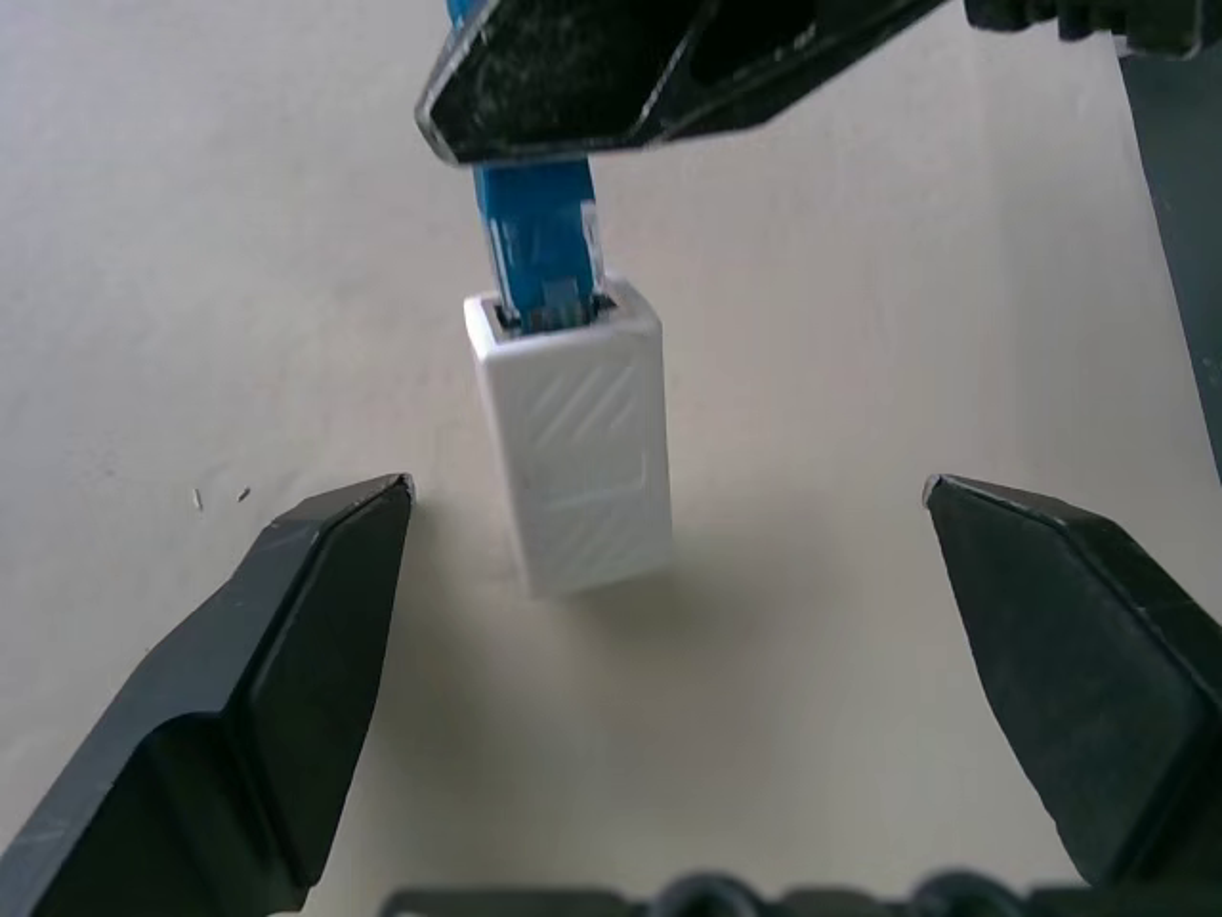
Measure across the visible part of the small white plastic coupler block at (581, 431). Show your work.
Real size ≈ 2.0 cm
Opposite edges: (495, 450), (663, 414)
Apparent size = √((663 - 495)² + (450 - 414)²) = 172 px
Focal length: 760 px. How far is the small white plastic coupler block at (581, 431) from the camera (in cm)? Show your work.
Depth = focal length · real size / apparent size = 760 · 2.0 / 172 = 8.8 cm
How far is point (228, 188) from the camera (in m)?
0.11
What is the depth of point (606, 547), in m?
0.09
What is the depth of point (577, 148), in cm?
6.9
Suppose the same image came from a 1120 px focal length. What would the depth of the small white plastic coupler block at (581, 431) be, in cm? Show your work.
Depth = focal length · real size / apparent size = 1120 · 2.0 / 172 = 13.0 cm
